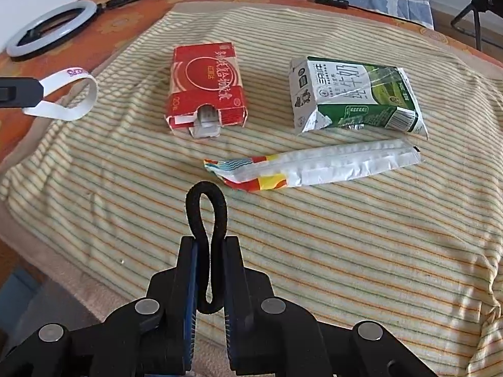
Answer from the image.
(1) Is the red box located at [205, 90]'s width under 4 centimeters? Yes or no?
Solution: no
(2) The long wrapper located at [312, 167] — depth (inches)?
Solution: 9.6 inches.
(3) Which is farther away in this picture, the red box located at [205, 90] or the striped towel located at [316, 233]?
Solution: The red box is farther.
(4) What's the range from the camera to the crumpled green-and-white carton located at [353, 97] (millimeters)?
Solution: 260 millimeters, roughly.
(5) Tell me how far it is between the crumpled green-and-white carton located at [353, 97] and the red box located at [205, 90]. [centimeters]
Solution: I'd say 14.8 centimeters.
